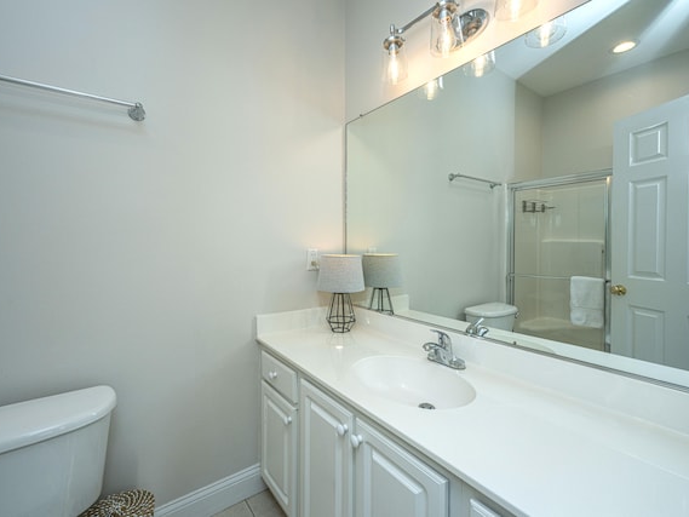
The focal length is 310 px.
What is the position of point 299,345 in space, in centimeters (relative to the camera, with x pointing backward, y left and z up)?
(-138, 21, -39)

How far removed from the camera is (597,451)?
696 millimetres

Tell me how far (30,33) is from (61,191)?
0.54 m

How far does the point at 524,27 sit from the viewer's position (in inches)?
41.4

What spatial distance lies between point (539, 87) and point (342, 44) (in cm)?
117

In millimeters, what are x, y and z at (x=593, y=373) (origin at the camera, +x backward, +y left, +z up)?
(-889, -692, -320)

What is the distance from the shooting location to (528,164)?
1.09m

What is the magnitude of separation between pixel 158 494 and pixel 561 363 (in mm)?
1623

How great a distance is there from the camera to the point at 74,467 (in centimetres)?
90

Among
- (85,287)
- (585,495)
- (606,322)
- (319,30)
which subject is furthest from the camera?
(319,30)

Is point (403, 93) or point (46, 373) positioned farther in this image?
point (403, 93)

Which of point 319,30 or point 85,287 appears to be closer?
point 85,287

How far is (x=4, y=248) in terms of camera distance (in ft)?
3.19

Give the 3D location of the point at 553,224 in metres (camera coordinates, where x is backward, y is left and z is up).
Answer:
(-1.04, -0.68, 0.11)

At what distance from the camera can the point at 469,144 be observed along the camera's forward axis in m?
1.33

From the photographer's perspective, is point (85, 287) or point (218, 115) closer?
point (85, 287)

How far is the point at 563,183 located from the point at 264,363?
138cm

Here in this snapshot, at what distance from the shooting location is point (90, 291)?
111 cm

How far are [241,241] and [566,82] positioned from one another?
1358mm

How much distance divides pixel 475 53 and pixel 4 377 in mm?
2028

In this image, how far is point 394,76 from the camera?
1.42m

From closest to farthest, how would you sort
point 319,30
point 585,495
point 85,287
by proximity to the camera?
point 585,495, point 85,287, point 319,30

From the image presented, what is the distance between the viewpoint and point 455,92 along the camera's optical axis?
51.6 inches
